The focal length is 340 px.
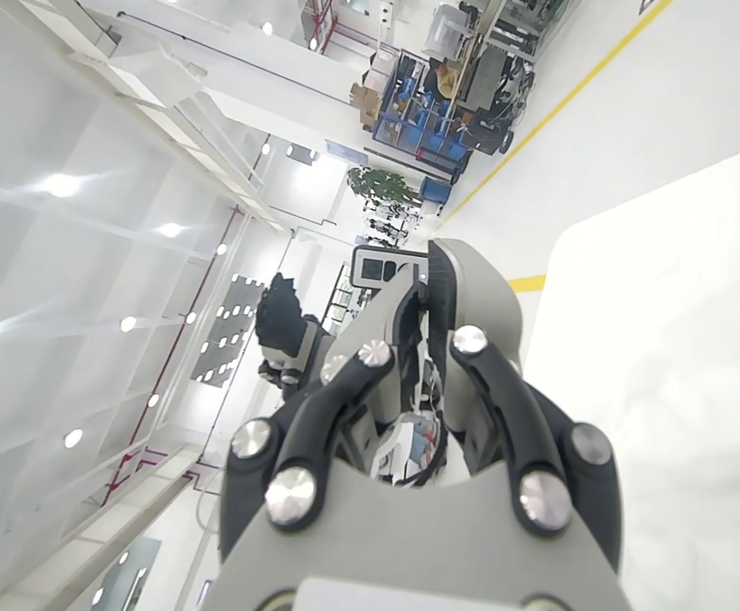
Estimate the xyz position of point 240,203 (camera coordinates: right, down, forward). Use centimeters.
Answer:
(-284.5, -234.9, 774.4)

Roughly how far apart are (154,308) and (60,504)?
3.050m

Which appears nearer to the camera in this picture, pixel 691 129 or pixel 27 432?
pixel 691 129

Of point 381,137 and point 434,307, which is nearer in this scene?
point 434,307

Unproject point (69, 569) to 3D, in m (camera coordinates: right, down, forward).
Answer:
(-4.200, 3.689, 6.035)

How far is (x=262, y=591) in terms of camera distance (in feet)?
0.192

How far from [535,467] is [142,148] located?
6869 mm

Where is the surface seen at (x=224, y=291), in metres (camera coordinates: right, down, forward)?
(-3.035, -0.373, 7.685)

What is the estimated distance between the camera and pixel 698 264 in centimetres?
27.9

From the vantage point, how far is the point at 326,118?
197.57 inches

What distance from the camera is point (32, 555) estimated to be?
603.4 centimetres

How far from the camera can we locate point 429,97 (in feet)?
13.826

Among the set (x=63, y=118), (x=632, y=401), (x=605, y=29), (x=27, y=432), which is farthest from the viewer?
(x=27, y=432)

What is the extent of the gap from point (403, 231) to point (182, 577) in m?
7.062

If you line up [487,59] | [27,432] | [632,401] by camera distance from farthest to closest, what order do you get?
1. [27,432]
2. [487,59]
3. [632,401]

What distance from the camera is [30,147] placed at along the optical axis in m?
4.255

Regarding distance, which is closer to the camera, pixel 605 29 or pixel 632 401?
pixel 632 401

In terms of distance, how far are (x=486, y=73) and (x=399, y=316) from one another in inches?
172.02

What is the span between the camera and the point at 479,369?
8.0cm

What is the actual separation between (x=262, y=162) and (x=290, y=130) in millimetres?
2638

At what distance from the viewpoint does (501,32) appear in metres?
3.102

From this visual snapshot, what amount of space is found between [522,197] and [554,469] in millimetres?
2828

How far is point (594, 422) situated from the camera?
365mm
